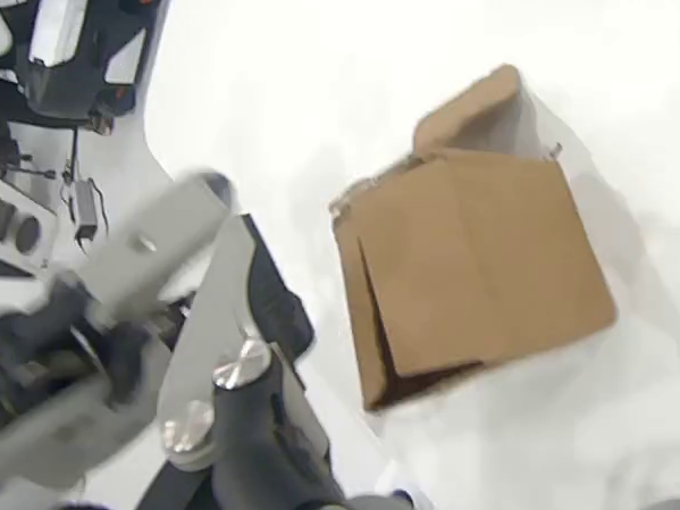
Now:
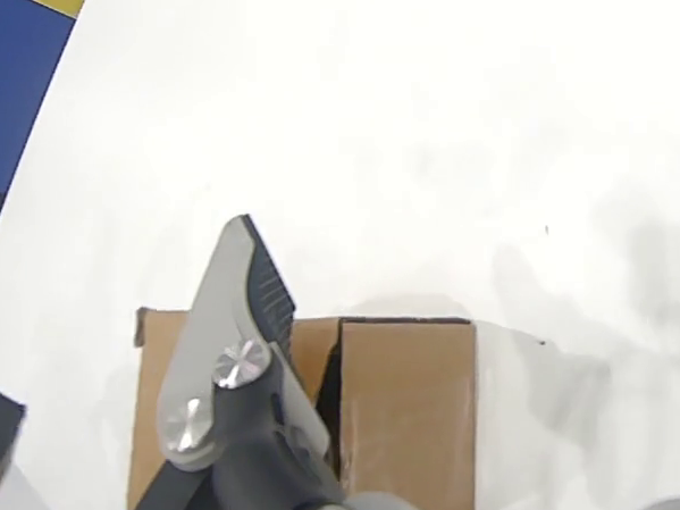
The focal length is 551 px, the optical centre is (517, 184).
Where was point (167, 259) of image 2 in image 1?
[331, 57]
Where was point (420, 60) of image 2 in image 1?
out of view
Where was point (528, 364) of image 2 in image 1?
out of view
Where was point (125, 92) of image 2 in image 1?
out of view
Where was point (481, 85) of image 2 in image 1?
out of view
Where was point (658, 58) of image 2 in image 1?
out of view
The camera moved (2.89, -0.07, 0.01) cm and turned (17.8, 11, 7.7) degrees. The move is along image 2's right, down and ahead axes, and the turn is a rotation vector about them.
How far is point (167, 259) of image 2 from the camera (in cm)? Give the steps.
Same point in image 1: (331, 57)
Lens distortion: too large to triangulate
Estimated depth ~ 34.5 cm
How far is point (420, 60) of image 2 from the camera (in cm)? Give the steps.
Same point in image 1: out of view, so can't triangulate
Estimated depth ~ 29.2 cm
